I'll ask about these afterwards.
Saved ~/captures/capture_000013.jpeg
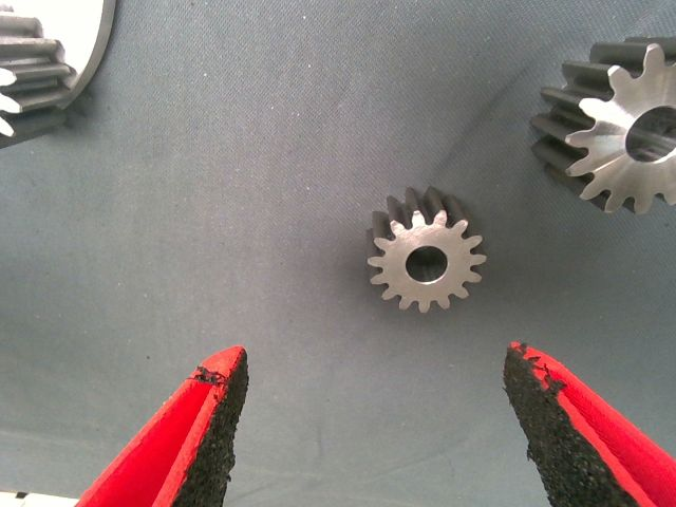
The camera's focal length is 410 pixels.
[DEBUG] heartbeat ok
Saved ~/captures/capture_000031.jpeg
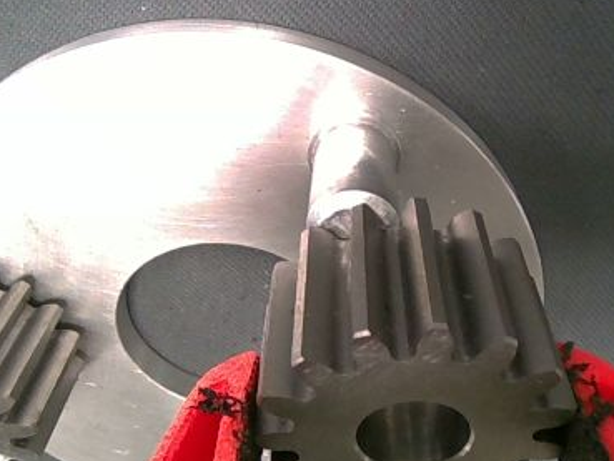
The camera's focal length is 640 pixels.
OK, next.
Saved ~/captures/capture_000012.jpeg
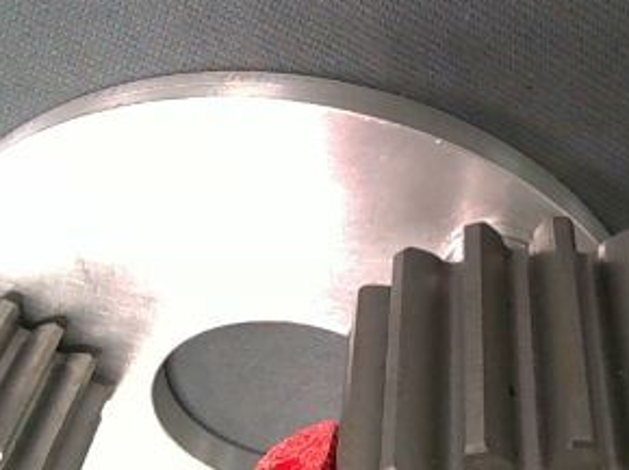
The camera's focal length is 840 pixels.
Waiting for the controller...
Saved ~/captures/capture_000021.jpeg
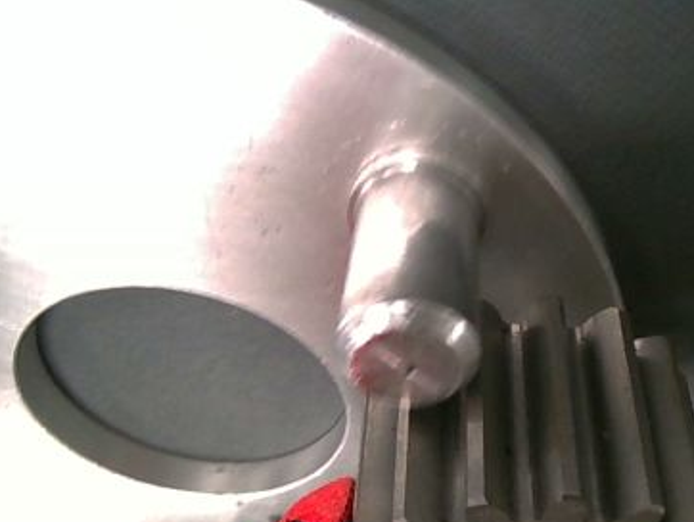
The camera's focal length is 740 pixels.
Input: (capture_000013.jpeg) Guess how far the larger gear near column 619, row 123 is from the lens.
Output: Approximately 114 mm
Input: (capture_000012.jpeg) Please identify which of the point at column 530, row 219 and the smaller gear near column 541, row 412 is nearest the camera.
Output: The smaller gear near column 541, row 412
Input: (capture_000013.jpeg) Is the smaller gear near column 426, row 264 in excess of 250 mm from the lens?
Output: No
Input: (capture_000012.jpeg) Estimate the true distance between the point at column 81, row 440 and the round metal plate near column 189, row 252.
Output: Approximately 40 mm
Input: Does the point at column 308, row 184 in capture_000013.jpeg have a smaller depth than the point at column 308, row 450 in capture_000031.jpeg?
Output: No
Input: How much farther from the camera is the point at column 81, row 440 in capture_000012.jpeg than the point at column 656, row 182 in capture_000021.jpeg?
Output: 61 mm
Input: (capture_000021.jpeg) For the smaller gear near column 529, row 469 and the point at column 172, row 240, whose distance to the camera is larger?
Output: The point at column 172, row 240
